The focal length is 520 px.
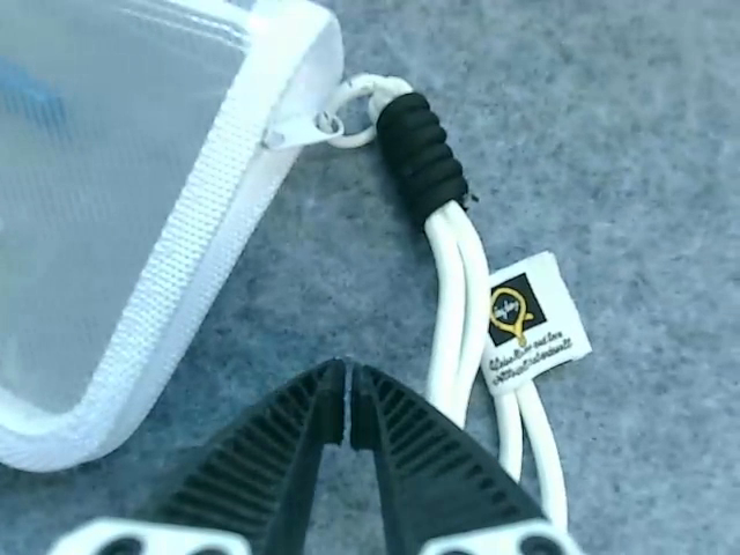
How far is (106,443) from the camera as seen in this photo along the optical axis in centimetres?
11.7

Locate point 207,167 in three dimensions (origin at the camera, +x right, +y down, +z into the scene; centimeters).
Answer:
(-3.7, -2.3, 10.9)

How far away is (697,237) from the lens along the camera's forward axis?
141mm

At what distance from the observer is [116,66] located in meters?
0.147

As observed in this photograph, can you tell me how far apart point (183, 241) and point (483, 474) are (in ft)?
0.245

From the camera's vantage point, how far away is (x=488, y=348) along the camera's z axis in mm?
133

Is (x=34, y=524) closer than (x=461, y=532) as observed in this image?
No

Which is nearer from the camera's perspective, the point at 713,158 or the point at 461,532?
the point at 461,532

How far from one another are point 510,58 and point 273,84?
0.074 metres

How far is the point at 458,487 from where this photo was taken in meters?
0.085

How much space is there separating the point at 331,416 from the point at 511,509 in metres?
0.043

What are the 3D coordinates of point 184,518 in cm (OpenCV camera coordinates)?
(-2.9, 3.5, 7.7)

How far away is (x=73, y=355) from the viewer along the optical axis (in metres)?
0.133

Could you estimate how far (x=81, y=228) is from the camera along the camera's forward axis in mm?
139

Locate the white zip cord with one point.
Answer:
[461, 303]

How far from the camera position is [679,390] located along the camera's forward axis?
134 millimetres

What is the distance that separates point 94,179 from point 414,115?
8.8 cm

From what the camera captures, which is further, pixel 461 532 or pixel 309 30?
pixel 309 30
